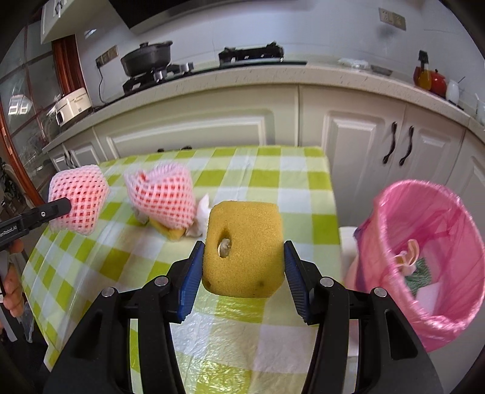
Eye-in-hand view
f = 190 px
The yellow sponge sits 114 mm from the camera.
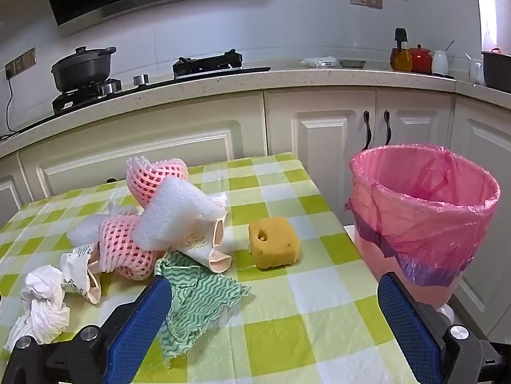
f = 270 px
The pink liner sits 261 mm from the camera.
